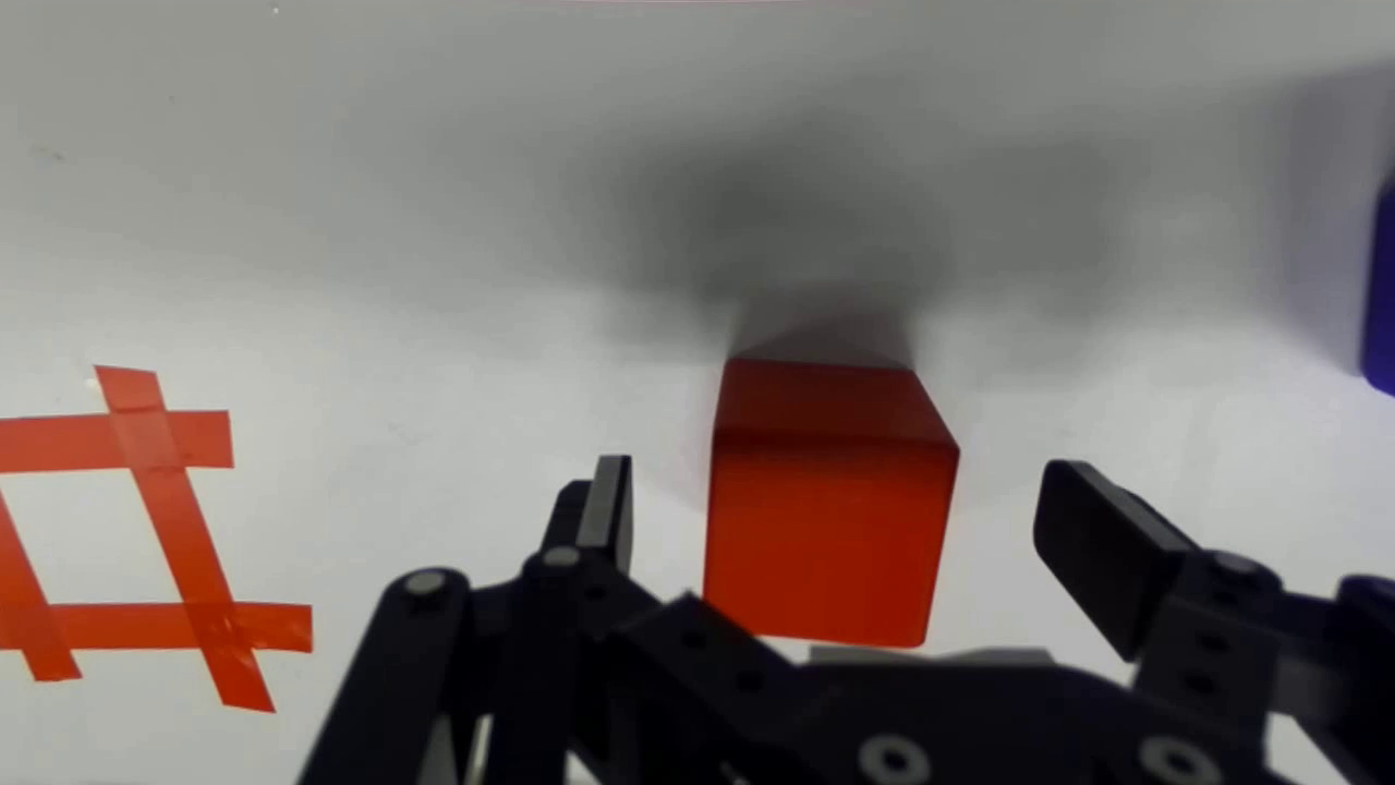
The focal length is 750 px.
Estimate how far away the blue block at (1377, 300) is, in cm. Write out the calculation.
Physical span: about 4.4 cm
Endpoints: (1377, 202), (1377, 388)
Span in pixels = 388 - 202 = 186 px
Distance = focal length * physical span / span in pixels = 750 * 4.4 / 186 = 17.7 cm
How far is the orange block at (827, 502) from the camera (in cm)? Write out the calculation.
Physical span: about 4.8 cm
Endpoints: (710, 494), (947, 512)
Span in pixels = sqrt((947 - 710)^2 + (512 - 494)^2) = 238 px
Distance = focal length * physical span / span in pixels = 750 * 4.8 / 238 = 15.1 cm
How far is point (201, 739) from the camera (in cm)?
26.3
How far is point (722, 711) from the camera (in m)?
0.079
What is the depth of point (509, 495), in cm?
21.8
